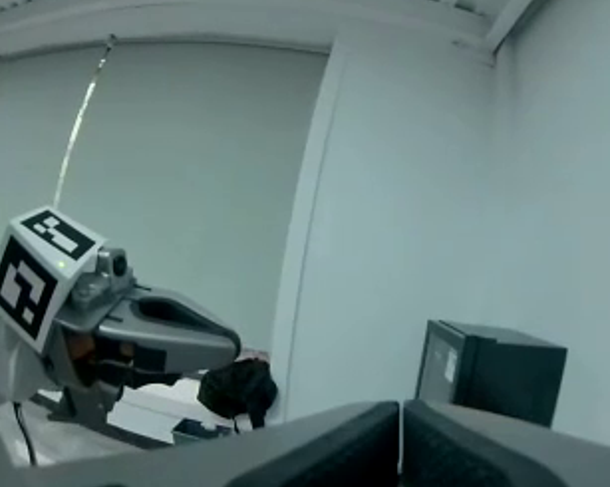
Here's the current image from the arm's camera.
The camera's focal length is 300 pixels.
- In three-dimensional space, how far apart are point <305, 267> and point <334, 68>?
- 4 feet
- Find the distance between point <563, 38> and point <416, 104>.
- 3 feet
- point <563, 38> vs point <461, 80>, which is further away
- Point <461, 80>
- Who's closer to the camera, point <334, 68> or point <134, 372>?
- Point <134, 372>
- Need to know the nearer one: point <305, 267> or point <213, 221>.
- Point <305, 267>
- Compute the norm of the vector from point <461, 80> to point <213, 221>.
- 6 feet
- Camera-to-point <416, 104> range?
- 5 feet
